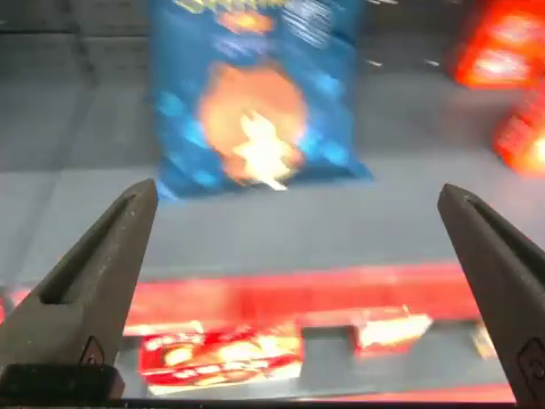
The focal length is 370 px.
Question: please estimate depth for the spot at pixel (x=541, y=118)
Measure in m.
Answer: 0.316

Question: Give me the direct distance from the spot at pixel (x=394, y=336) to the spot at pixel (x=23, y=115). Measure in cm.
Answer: 59.1

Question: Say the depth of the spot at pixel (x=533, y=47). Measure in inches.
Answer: 16.3

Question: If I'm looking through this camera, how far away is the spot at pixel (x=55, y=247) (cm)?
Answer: 29.9

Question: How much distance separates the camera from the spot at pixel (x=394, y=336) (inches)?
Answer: 22.8

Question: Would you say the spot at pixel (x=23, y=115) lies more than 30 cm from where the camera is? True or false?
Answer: True

